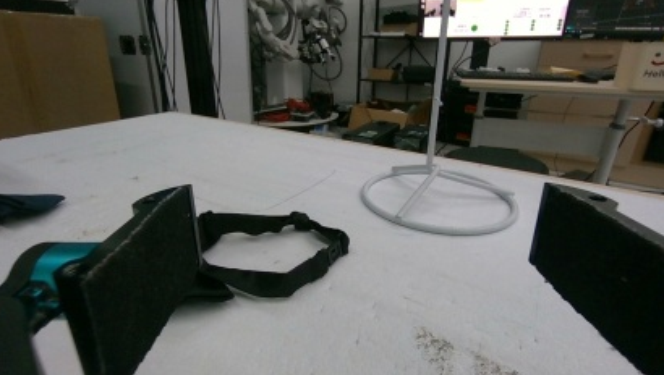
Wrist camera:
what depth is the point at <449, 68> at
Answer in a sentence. From where the picture was taken, the point at <449, 68> is about 290.3 centimeters away.
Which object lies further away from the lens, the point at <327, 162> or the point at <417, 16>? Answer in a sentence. Looking at the point at <327, 162> and the point at <417, 16>, the one further back is the point at <417, 16>.
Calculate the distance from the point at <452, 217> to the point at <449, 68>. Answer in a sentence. From the point at <452, 217> to the point at <449, 68> it is 293.0 centimeters.
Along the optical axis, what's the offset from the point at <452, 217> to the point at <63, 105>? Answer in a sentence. The point at <63, 105> sits deeper in the scene than the point at <452, 217>, by 136.5 centimeters.
